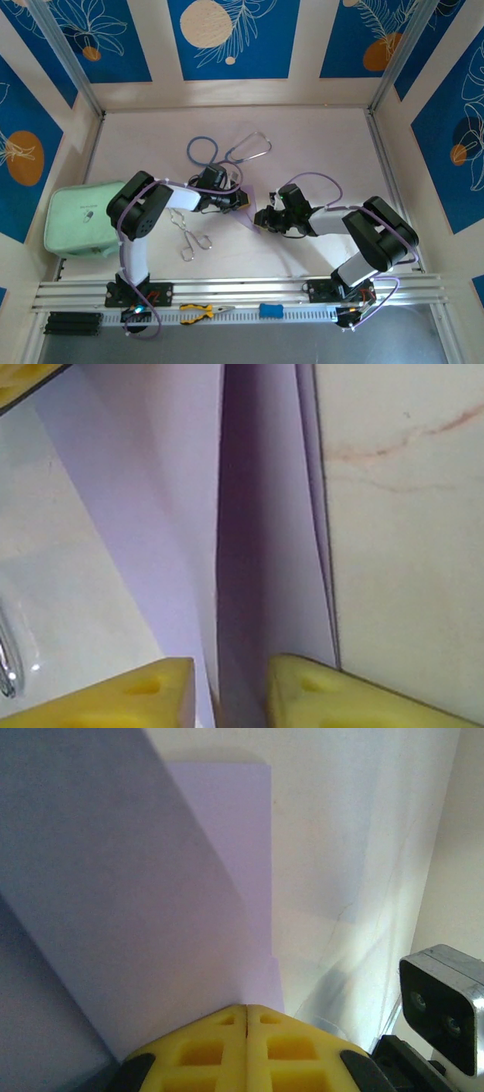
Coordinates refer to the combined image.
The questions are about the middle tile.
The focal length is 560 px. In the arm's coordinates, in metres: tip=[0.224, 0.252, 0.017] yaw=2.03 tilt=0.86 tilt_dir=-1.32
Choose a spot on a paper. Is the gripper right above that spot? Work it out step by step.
Paper: at (265, 500)
Going straight down, the gripper lands at: (257, 671)
Offset right in the image ~ 0.001 m
Offset up in the image ~ 0.032 m
Image right, in the arm's axes = (cos(yaw), sin(yaw)) = (cos(2.03), sin(2.03)) = (-0.443, 0.896)
Image up, in the arm's axes = (-sin(yaw), cos(yaw)) = (-0.896, -0.443)
Move = offset right * image right + offset up * image up = 0.001 * (-0.443, 0.896) + 0.032 * (-0.896, -0.443) = (-0.029, -0.013) m
New position = tip + move = (0.224, 0.252) + (-0.029, -0.013) = (0.195, 0.239) m
Length of the move = sqrt((-0.029)**2 + (-0.013)**2) = 0.032 m
Lined up (within 0.02 m)? 0.032 >= 0.02, so no
